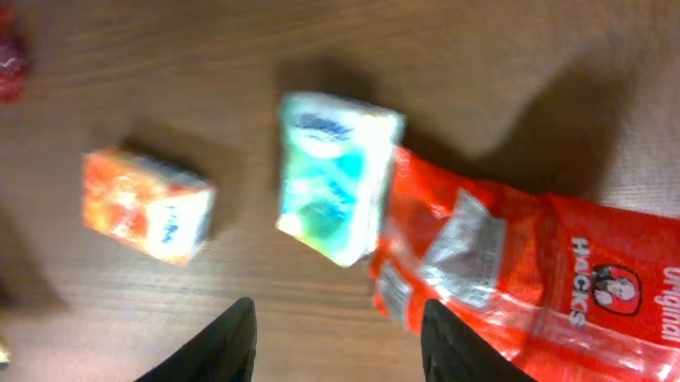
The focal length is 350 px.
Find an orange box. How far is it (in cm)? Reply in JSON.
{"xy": [147, 201], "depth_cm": 20.5}
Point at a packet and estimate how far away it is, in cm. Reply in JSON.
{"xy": [322, 197], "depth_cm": 16.5}
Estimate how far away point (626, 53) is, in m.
0.15
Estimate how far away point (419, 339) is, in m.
0.23
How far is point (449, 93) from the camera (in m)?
0.17
